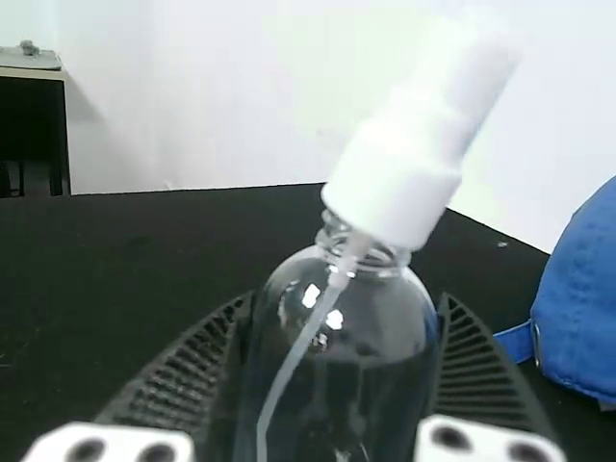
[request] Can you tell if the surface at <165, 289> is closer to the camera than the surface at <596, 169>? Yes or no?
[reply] yes
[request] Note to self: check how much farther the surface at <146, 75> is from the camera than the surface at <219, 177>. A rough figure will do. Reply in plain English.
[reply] Taking the surface at <219, 177> as the reference, the surface at <146, 75> is farther away by 271 millimetres.
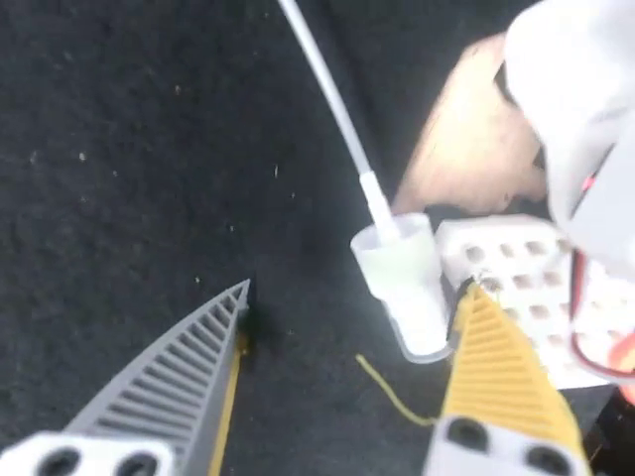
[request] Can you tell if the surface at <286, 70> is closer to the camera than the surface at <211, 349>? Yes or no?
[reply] no
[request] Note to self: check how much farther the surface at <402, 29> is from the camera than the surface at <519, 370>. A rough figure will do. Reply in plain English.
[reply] Taking the surface at <519, 370> as the reference, the surface at <402, 29> is farther away by 45 millimetres.
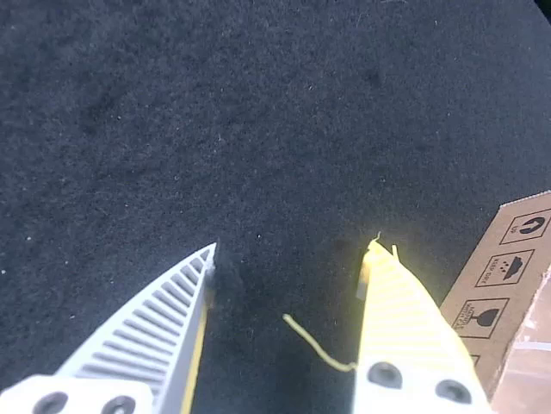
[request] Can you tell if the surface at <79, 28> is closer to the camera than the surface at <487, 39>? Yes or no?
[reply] yes
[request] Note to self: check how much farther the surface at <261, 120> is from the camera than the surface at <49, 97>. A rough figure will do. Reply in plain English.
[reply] Taking the surface at <49, 97> as the reference, the surface at <261, 120> is farther away by 31 millimetres.
